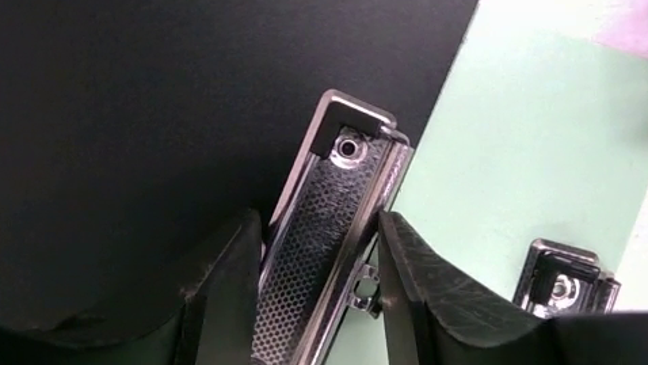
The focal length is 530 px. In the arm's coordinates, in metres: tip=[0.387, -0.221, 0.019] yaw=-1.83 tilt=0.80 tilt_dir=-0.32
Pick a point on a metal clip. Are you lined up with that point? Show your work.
Metal clip: pixel (564, 281)
Where the gripper would land if lowered vertically: (320, 221)
Offset right in the image: about 0.074 m
Offset up in the image: about -0.021 m
Image right, in the arm's axes = (cos(yaw), sin(yaw)) = (cos(-1.83), sin(-1.83)) = (-0.256, -0.967)
Image up, in the arm's axes = (-sin(yaw), cos(yaw)) = (0.967, -0.256)
Move = offset right * image right + offset up * image up = 0.074 * (-0.256, -0.967) + (-0.021) * (0.967, -0.256) = (-0.039, -0.066) m
New position = tip + move = (0.387, -0.221) + (-0.039, -0.066) = (0.348, -0.287) m
Length of the move = sqrt((-0.039)^2 + (-0.066)^2) = 0.077 m
Lined up (within 0.02 m)? 0.077 >= 0.02, so no
